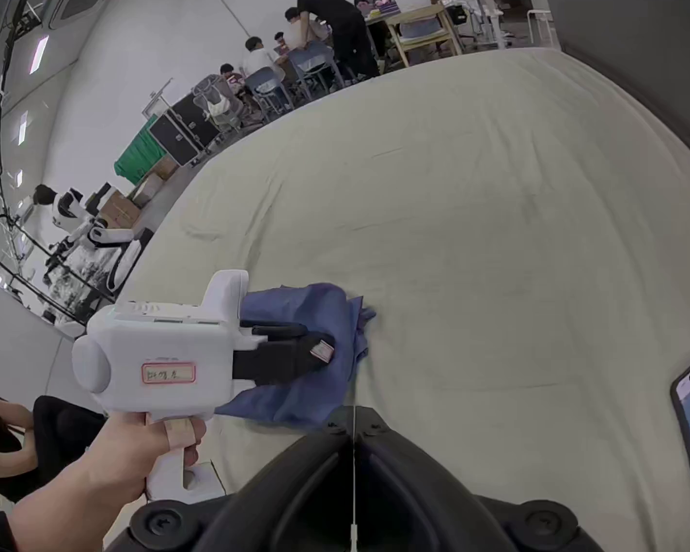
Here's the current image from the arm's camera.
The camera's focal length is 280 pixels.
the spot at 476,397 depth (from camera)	23.3 centimetres.
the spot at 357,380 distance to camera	30.1 centimetres.
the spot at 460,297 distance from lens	30.2 centimetres.
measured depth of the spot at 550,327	23.2 centimetres.
